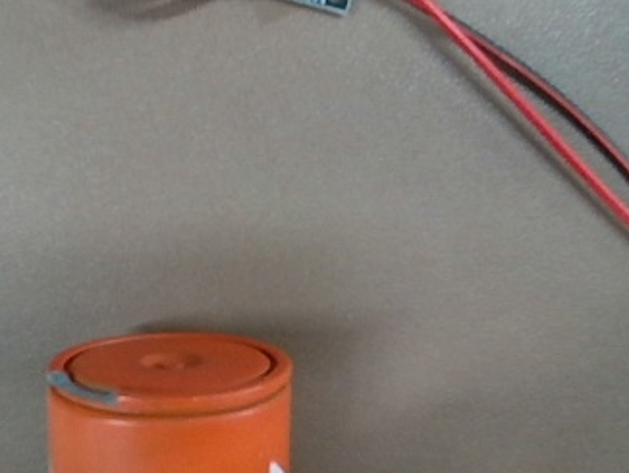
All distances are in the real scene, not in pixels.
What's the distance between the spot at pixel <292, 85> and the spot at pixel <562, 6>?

Around 5.6 cm.

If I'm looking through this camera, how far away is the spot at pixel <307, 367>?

Around 16.1 cm.

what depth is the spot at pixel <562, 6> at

Around 15.5 cm.

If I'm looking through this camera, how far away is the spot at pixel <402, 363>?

Around 16.2 cm.

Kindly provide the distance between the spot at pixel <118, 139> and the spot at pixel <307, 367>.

Around 6.3 cm.

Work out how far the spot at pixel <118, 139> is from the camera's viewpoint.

Around 15.5 cm.

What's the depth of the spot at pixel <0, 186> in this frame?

Around 15.5 cm.

